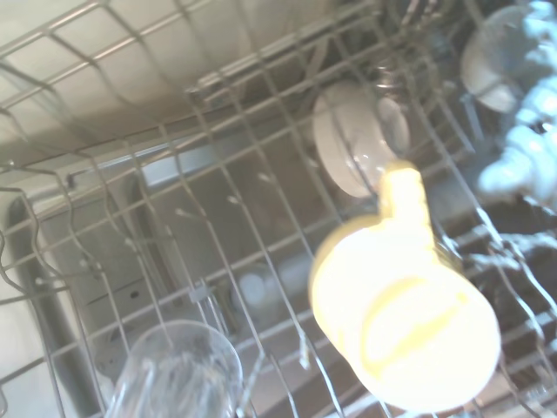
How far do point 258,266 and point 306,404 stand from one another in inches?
4.53

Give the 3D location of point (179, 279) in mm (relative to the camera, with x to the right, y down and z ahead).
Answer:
(-86, 54, 422)

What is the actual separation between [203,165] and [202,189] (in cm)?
2.1

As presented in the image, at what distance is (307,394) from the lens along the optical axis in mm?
414

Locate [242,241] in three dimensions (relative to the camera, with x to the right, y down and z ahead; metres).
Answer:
(-0.036, 0.024, 0.427)

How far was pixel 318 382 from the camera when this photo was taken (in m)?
0.41

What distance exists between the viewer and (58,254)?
420 mm

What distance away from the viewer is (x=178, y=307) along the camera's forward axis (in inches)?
16.15

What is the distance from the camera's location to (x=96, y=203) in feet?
1.42

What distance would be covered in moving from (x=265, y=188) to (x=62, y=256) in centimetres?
17.1

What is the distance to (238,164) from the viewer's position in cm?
43.6

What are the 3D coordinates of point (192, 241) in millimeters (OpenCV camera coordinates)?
(-77, 24, 428)

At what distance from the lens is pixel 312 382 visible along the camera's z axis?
0.41 metres

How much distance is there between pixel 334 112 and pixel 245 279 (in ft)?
0.49

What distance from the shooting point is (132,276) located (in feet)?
1.39

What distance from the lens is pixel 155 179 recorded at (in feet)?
1.43

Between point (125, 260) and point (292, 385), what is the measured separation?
167 mm

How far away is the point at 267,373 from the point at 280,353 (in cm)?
1.9
